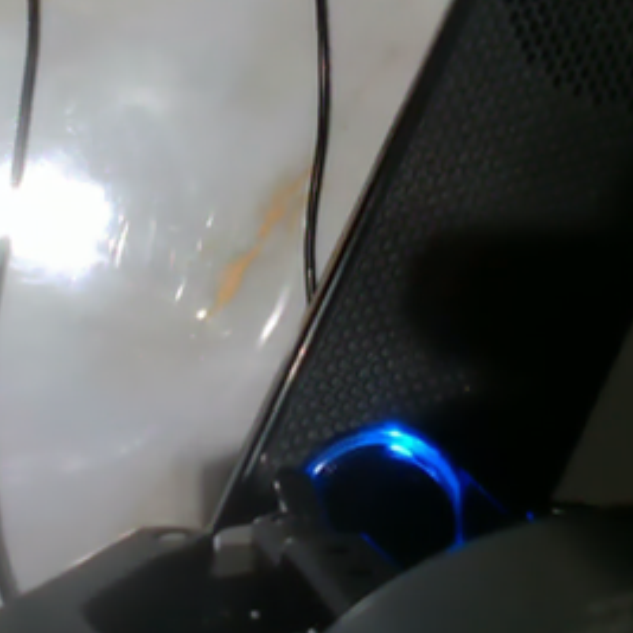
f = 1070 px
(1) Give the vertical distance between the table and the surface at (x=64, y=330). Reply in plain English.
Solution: Its height is 0 mm.
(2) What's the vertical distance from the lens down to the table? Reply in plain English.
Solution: The camera is at 271 mm.
